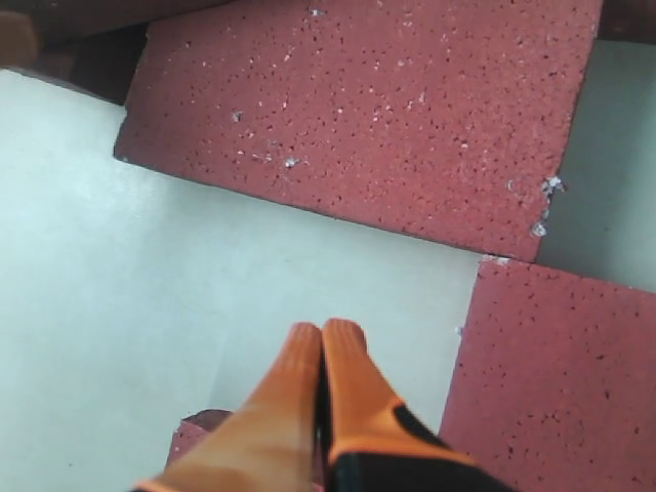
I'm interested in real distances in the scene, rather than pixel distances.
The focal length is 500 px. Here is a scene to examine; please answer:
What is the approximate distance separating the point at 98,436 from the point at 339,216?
0.769 ft

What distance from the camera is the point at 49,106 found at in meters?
0.390

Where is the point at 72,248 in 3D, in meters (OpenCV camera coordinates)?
(-0.183, 0.017, 0.366)

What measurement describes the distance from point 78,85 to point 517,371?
0.272 meters

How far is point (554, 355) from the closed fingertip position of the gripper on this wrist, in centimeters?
12.5

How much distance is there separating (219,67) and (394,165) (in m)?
0.116

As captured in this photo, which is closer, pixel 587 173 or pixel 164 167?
pixel 587 173

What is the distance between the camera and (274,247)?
306 mm

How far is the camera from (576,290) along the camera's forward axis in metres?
0.203

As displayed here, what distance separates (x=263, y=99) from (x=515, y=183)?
13.2cm

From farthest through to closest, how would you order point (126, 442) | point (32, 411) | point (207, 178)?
point (32, 411) → point (126, 442) → point (207, 178)

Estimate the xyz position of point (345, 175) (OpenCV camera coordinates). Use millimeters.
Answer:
(9, -24, 242)

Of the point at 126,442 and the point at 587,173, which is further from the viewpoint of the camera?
the point at 126,442

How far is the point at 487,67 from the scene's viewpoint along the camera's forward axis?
225 millimetres

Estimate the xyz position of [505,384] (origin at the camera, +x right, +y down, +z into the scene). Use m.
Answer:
(0.073, 0.065, 0.208)

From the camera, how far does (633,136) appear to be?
0.242 meters

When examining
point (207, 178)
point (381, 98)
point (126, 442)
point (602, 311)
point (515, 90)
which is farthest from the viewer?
point (126, 442)

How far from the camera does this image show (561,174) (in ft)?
0.826

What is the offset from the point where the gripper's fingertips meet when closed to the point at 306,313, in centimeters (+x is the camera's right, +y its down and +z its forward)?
(-1.1, 1.9, 17.3)

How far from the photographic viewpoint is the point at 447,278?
0.873 ft

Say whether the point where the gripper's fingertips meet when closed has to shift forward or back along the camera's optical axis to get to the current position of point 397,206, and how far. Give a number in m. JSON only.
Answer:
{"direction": "forward", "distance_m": 0.111}

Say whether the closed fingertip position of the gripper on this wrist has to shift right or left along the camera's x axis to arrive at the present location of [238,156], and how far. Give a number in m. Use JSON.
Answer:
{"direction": "left", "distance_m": 0.046}

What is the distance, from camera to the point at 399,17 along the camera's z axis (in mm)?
243

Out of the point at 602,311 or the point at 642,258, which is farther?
the point at 642,258

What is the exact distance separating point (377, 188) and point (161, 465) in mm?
226

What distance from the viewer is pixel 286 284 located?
30.0 centimetres

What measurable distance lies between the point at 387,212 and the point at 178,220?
0.162 m
